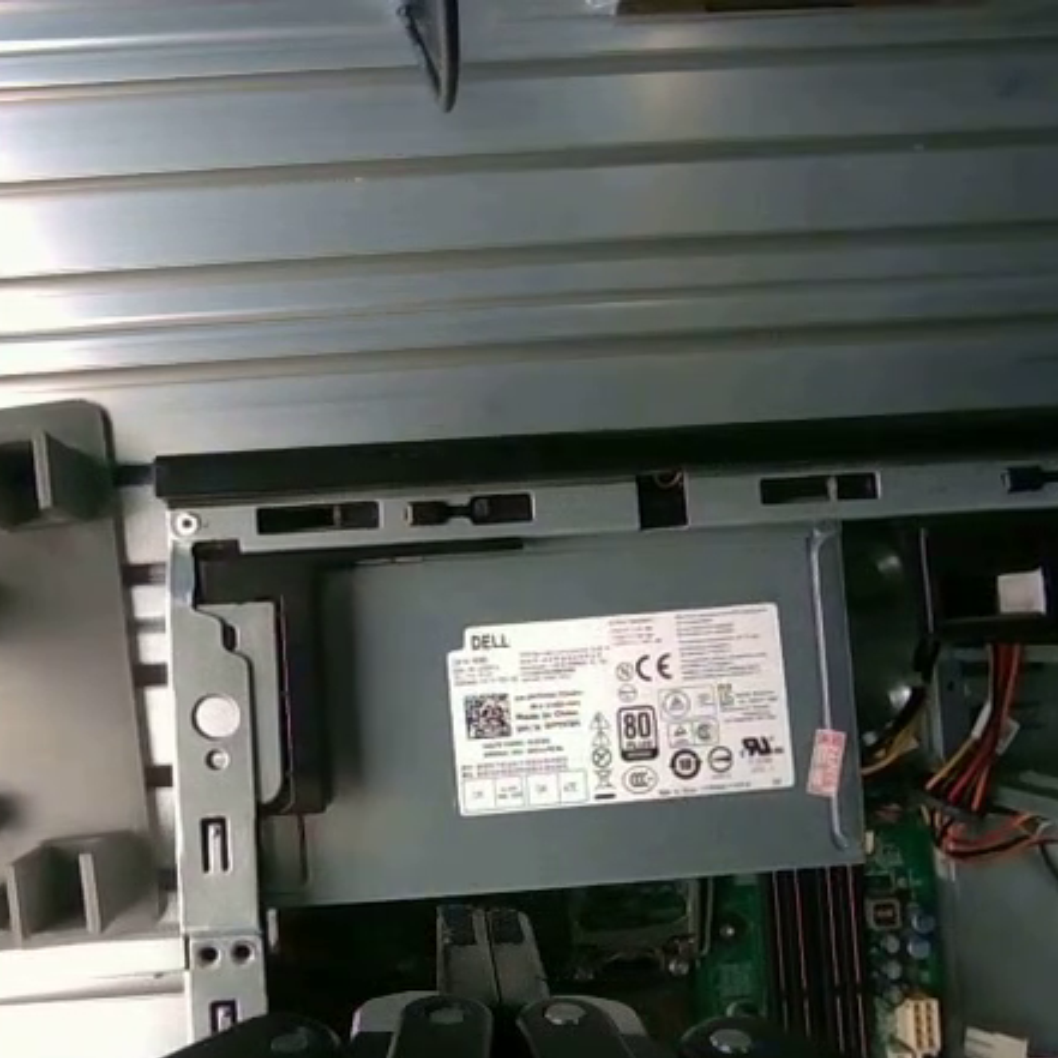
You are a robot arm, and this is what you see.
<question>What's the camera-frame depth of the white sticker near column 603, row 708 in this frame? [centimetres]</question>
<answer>21.6 centimetres.</answer>
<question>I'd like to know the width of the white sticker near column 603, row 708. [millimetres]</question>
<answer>41 millimetres or so.</answer>
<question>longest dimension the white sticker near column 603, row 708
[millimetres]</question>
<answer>About 77 millimetres, I think.</answer>
